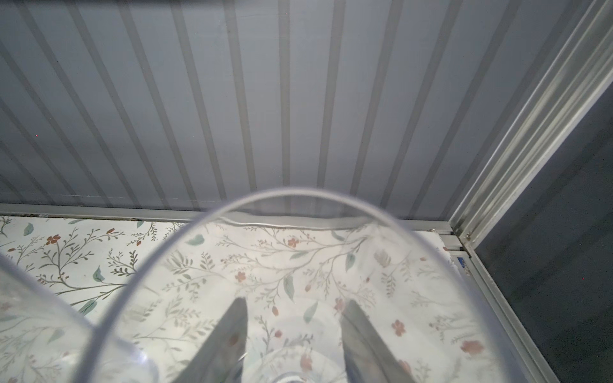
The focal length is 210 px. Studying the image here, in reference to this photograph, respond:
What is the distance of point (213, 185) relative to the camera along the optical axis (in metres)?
0.37

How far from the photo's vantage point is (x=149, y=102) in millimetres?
287

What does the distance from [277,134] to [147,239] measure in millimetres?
252

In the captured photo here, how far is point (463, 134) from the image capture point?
293 millimetres

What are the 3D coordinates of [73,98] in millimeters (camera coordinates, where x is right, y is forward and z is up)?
(-298, 288, 112)

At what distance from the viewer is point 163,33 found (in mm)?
239

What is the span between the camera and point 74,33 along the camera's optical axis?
0.24 metres

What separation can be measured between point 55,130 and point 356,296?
47.9 cm

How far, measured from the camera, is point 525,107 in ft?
0.87

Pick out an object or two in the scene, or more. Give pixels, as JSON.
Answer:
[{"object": "upright wine glass", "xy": [331, 265]}]

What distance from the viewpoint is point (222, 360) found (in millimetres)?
60

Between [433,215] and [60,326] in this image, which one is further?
[433,215]

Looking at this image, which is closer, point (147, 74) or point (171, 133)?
point (147, 74)

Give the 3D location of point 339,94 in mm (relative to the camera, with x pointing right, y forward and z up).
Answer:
(55, 269, 108)

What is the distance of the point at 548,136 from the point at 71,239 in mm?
667

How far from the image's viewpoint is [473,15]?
21.6cm

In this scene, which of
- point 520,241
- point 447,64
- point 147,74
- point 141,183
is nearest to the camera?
point 447,64

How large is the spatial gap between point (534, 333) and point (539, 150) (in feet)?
0.72
